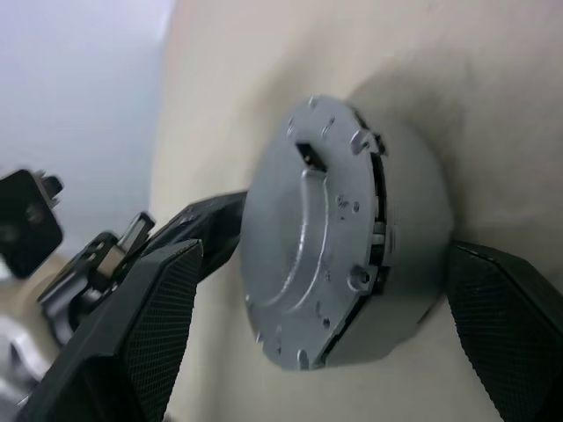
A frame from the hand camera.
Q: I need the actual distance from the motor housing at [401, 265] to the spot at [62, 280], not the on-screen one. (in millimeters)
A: 133 mm
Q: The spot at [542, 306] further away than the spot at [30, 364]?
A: no
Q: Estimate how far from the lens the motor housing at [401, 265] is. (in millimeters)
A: 83 mm
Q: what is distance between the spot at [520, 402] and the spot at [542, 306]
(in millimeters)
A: 20 mm
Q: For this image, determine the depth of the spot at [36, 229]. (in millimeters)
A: 147 mm
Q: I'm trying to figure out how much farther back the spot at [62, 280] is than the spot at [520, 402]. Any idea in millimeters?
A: 74 mm
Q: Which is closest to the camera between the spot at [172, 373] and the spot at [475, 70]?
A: the spot at [172, 373]
